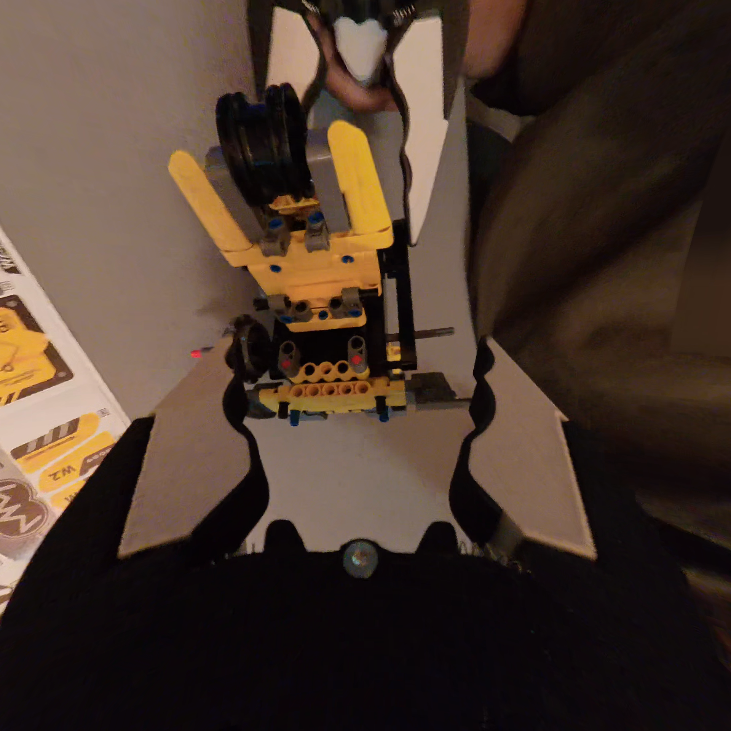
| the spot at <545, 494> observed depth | 6.7 cm |
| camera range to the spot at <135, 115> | 19.0 cm |
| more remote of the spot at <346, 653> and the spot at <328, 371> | the spot at <328, 371> |
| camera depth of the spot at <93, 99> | 17.9 cm |
